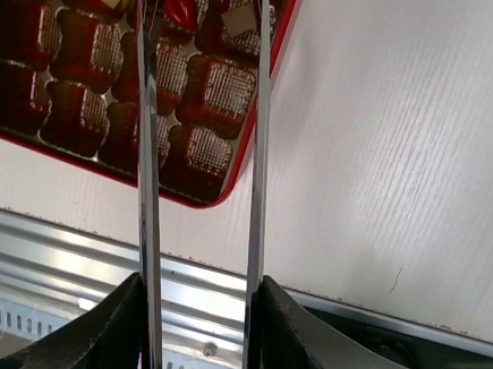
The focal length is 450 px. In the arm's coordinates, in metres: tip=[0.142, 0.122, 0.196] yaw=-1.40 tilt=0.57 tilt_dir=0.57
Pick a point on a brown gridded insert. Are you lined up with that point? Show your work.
Brown gridded insert: at (60, 91)
Spot straight below the gripper: (268, 167)
Gap right in the image ≈ -0.138 m
Gap up in the image ≈ 0.052 m
Image right, in the arm's axes = (cos(yaw), sin(yaw)) = (cos(-1.40), sin(-1.40)) = (0.170, -0.985)
Image up, in the arm's axes = (-sin(yaw), cos(yaw)) = (0.985, 0.170)
Move = gap right × image right + gap up × image up = -0.138 × (0.170, -0.985) + 0.052 × (0.985, 0.170) = (0.028, 0.145) m
Target = tip + move = (0.142, 0.122) + (0.028, 0.145) = (0.170, 0.267) m
Distance to move = √(0.028² + 0.145²) = 0.148 m
Lined up (within 0.02 m)? 0.148 ≥ 0.02, so no
